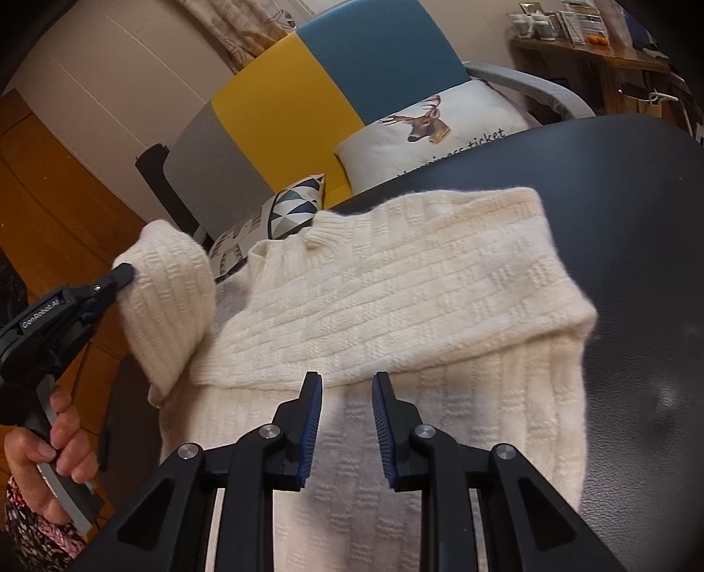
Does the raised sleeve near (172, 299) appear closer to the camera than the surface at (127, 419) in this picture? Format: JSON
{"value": true}
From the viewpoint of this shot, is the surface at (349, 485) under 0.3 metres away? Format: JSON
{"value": true}
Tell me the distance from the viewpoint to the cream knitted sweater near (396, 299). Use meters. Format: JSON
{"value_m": 0.195}
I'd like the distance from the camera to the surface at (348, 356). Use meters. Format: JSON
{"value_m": 0.191}
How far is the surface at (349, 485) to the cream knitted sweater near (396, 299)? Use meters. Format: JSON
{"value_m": 0.132}
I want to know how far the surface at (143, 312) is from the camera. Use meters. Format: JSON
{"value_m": 0.192}
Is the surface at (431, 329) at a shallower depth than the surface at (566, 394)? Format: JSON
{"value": false}
